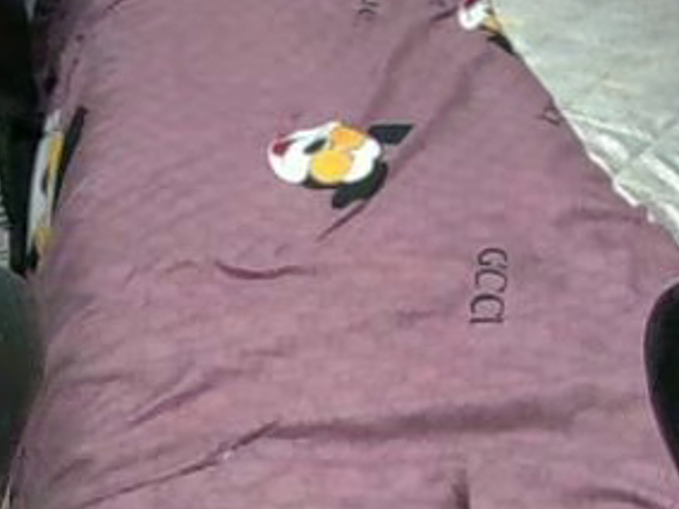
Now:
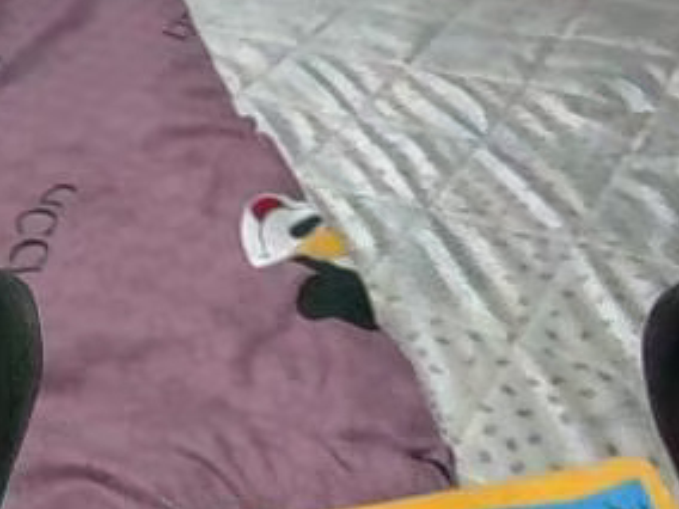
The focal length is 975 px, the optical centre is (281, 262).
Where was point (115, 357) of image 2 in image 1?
[598, 405]
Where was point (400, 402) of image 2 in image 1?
out of view
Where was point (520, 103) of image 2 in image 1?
out of view
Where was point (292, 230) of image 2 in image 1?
out of view
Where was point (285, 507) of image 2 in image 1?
out of view
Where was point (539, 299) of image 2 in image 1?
out of view
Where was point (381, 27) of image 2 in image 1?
out of view
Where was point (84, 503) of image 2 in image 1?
out of view
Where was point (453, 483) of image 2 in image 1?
out of view
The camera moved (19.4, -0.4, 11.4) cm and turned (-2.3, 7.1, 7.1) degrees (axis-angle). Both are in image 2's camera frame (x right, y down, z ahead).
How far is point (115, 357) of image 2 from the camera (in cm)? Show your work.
Same point in image 1: (598, 405)
Lens distortion: small
Corrected for the turn = (598, 405) rotated by (2.3, -7.1, -7.1) degrees = (480, 330)
Disparity in x = 480 − 115 = 365 px
Pixels from centre = 480 − 281 = 199 px
Depth = (focal length × move right − pixels from centre × move ahead) / disparity = (975 × 19.4 − 199 × 11.4) / 365 = (18915 − 2268.6) / 365 = 16646.4 / 365 = 45.6 cm
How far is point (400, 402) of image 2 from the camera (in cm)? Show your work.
Same point in image 1: out of view, so can't triangulate
Depth ≈ 43.9 cm
